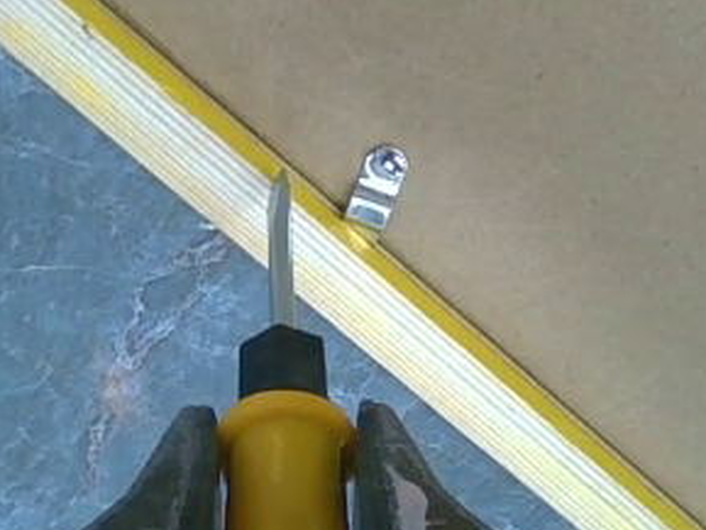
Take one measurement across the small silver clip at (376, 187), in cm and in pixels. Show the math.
Actual size ≈ 1.6 cm
Edges: (364, 222), (391, 147)
Size in pixels = √((391 - 364)² + (222 - 147)²) = 80 px
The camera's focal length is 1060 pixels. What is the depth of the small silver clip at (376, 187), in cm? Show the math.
Distance from the camera = focal length × actual size / size in pixels = 1060 × 1.6 / 80 = 21.2 cm
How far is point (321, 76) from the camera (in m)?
0.189
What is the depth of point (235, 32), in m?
0.187
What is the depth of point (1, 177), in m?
0.220
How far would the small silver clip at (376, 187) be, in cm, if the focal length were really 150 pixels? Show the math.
Distance from the camera = focal length × actual size / size in pixels = 150 × 1.6 / 80 = 3.0 cm
